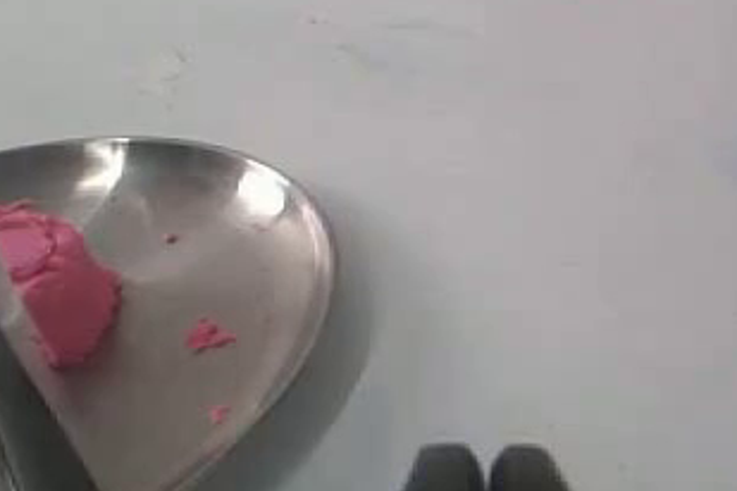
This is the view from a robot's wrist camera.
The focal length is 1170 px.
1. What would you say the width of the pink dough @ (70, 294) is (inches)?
That'd be about 1.2 in.
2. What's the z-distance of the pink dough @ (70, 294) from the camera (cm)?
Maybe 43.5 cm.
